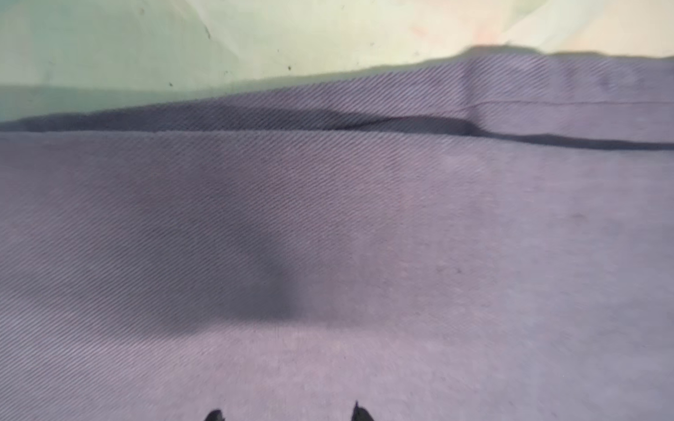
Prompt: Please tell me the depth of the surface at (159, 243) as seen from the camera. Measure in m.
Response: 0.111 metres.

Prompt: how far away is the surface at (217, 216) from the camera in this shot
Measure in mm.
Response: The surface at (217, 216) sits about 115 millimetres away.

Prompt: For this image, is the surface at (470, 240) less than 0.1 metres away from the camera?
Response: no

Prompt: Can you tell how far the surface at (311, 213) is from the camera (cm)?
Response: Looks like 12.3 centimetres.

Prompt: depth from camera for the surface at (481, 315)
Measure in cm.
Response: I'd estimate 14.1 centimetres.

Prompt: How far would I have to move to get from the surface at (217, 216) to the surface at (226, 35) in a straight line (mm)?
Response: 63 millimetres or so.

